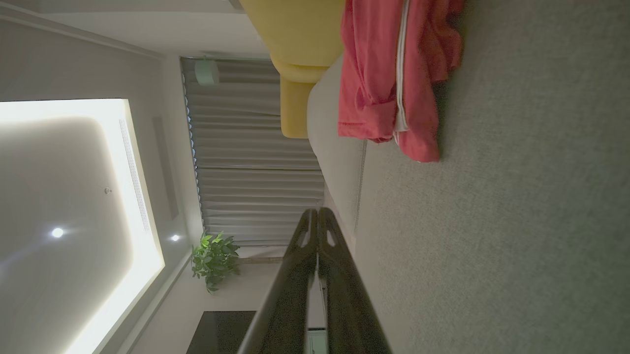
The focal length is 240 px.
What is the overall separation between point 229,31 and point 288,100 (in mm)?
851

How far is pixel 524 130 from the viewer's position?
0.122m

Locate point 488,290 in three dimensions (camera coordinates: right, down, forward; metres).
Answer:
(0.104, 0.057, 0.143)

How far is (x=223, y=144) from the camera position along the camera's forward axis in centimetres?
362.4

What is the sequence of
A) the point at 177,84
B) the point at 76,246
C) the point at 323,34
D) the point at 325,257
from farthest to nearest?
the point at 177,84, the point at 76,246, the point at 323,34, the point at 325,257

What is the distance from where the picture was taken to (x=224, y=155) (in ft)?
12.083

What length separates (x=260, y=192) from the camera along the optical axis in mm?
3961

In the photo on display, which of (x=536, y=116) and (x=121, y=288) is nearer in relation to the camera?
(x=536, y=116)

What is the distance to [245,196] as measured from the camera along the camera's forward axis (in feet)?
13.027

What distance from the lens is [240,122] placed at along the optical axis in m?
3.519

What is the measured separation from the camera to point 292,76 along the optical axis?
189.3cm

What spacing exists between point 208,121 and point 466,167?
3863 mm

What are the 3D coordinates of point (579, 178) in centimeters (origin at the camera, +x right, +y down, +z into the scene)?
(11.2, -0.8, 9.8)

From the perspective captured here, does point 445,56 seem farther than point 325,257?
Yes

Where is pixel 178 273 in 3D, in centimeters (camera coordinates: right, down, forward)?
(-206.7, 116.5, 361.6)

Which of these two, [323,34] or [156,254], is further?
[156,254]

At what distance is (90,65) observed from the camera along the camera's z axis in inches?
81.40

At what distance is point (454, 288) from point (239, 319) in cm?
308.1

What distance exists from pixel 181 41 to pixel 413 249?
9.639 feet

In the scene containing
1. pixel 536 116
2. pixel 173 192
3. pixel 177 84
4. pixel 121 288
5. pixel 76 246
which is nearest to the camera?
pixel 536 116

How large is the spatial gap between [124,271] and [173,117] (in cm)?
209.3

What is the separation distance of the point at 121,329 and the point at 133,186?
1624mm

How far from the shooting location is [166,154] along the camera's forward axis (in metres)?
3.431
